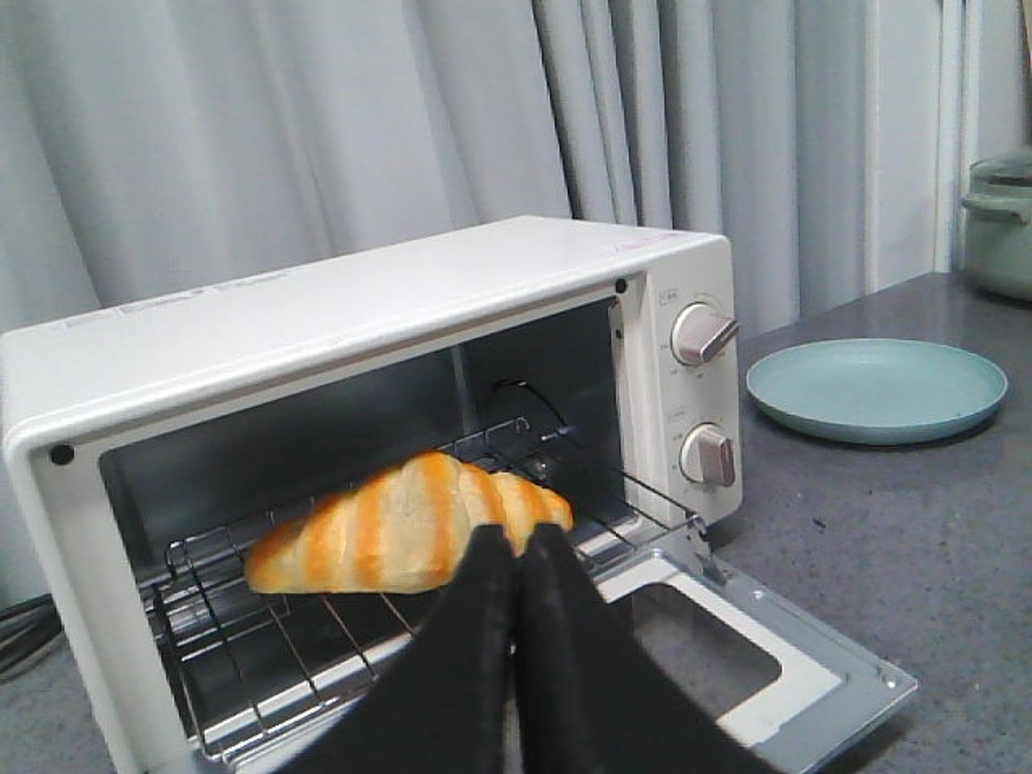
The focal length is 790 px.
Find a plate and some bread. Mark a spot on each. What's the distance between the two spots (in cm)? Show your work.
Plate: pixel (855, 391), depth ≈ 68.2 cm
Bread: pixel (395, 532), depth ≈ 36.1 cm
Gap across the image ≈ 34.7 cm
Depth gap = 68.2 − 36.1 = 32.1 cm
Distance = √(gap across the image² + depth gap²) = √(34.7² + 32.1²) = 47.3 cm
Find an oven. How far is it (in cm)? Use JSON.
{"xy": [557, 353], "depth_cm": 47.9}
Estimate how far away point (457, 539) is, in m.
0.361
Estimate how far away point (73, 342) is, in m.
0.412
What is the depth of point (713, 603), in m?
0.400
